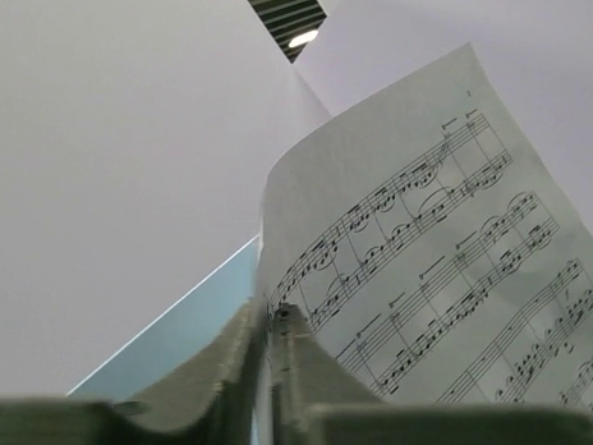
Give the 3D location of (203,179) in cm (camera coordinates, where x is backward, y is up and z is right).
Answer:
(-62.9, 5.3, -11.6)

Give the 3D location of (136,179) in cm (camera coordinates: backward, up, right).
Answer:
(-58.1, 4.9, -18.6)

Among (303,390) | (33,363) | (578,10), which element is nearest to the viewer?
(303,390)

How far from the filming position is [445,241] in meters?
0.212

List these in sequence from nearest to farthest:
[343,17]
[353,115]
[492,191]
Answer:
[353,115] < [492,191] < [343,17]

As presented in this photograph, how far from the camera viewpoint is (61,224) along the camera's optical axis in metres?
0.516

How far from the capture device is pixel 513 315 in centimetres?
22.3

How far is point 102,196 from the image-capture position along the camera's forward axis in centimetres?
55.2

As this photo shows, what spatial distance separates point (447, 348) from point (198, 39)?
636 mm

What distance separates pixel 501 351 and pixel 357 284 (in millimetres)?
80

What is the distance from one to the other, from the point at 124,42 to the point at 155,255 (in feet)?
0.952

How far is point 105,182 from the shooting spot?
1.840 feet

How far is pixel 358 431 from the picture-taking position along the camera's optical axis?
32 mm

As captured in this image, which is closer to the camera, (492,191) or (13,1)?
(492,191)

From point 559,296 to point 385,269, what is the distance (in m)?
0.103

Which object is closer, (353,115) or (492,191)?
(353,115)

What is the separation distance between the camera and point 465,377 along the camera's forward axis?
0.203m

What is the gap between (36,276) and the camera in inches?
18.98

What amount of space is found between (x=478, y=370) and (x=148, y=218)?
443 millimetres

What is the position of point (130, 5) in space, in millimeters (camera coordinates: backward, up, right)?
(-682, 289, -221)

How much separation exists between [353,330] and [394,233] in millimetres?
43

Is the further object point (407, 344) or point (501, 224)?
point (501, 224)

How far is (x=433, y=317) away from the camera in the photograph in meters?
0.202
